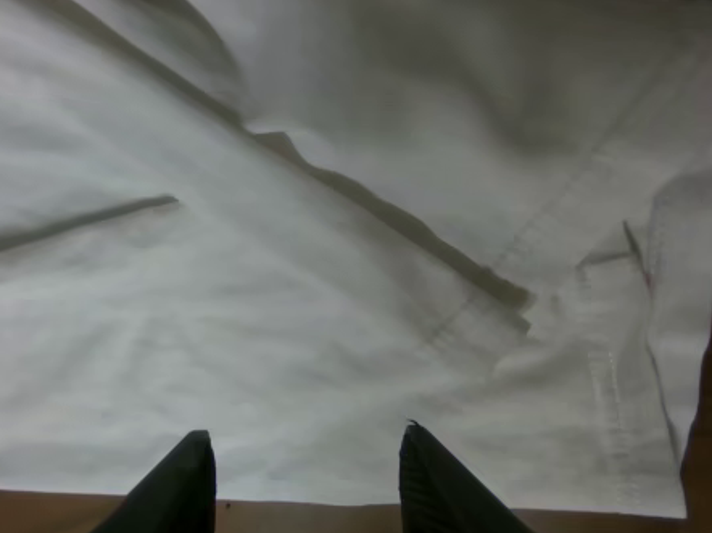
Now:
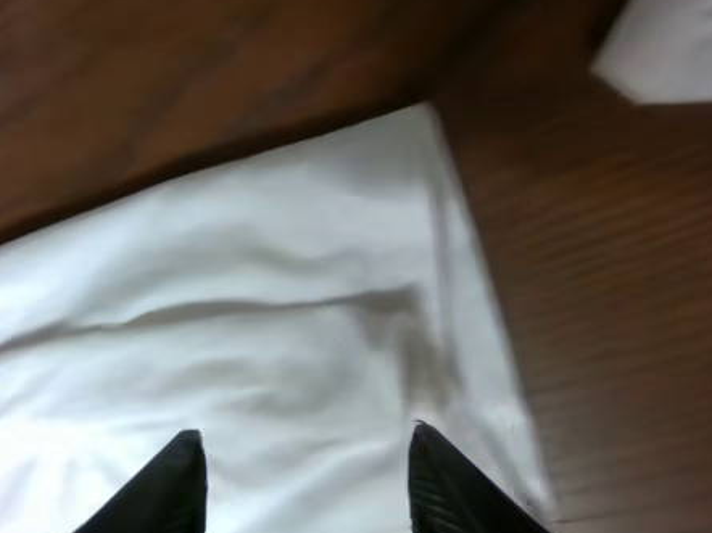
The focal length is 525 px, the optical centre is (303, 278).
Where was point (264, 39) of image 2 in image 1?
out of view
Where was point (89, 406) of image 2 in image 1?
[185, 291]
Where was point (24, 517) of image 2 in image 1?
[83, 399]
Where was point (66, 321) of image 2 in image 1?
[172, 190]
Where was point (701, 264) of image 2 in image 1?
out of view
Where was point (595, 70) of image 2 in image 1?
out of view
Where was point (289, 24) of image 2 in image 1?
out of view
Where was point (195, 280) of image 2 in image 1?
[356, 161]
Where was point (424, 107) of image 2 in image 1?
out of view
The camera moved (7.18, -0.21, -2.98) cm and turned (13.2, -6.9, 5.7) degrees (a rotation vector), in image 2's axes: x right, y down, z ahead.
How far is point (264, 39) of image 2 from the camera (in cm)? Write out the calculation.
Match in image 1: out of view, so can't triangulate
Estimated depth: about 16.0 cm
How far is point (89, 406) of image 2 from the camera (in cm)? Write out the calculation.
Match in image 1: (185, 291)
Lens distortion: small
With the camera's turn undone = (185, 291) rotated by (-13.2, 6.9, -5.7) degrees = (255, 422)
Parallax in x = 255 - 89 = 166 px
Pixels from centre = 255 - 303 = -48 px
Depth = (focal length * move right - pixels from centre * move ahead) / parallax = (525 * 7.18 - (-48) * (-2.98)) / 166 = (3769.5 - 143.04) / 166 = 3626.46 / 166 = 21.8 cm
